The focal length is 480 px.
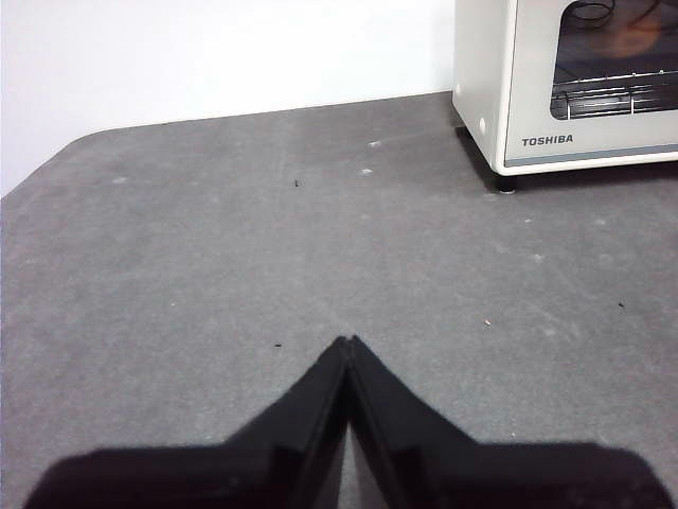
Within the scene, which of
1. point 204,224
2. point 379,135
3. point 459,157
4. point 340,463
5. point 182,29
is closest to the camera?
point 340,463

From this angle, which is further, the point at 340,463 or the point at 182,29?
the point at 182,29

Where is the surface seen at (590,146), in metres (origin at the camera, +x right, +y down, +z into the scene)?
(0.204, -0.091, 0.405)

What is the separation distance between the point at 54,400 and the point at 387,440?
286 millimetres

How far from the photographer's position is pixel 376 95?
29.15 inches

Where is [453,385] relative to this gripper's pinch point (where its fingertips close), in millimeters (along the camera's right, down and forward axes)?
(59, 43, 145)

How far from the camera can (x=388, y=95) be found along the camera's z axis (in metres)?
0.74

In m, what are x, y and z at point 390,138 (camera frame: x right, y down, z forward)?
(0.054, -0.144, 0.593)

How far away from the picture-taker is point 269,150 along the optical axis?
0.61 m

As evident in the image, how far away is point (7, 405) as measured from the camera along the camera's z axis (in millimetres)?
291

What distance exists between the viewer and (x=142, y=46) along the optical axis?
2.241ft

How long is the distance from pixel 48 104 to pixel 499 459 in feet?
2.76

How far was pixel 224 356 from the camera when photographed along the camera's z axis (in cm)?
30.7

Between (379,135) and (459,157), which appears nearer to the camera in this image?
(459,157)

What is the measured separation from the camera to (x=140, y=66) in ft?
2.29

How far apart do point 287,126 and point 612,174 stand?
41.3 cm

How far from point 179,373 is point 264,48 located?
0.54 m

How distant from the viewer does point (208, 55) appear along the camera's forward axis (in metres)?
0.69

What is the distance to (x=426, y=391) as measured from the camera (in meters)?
0.27

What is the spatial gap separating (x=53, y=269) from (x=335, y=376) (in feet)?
1.32

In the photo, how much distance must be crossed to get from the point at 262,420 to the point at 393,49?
0.70 meters

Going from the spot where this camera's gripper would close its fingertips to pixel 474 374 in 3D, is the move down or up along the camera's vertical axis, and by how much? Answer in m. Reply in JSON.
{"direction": "down", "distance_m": 0.038}

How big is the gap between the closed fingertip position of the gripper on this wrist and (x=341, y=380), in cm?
1.8

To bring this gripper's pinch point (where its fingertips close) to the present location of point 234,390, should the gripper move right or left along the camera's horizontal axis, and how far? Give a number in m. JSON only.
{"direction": "left", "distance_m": 0.067}

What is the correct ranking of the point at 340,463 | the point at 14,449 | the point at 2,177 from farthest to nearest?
1. the point at 2,177
2. the point at 14,449
3. the point at 340,463

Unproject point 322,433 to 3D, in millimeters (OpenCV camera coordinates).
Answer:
(-4, 32, 86)

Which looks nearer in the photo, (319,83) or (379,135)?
(379,135)
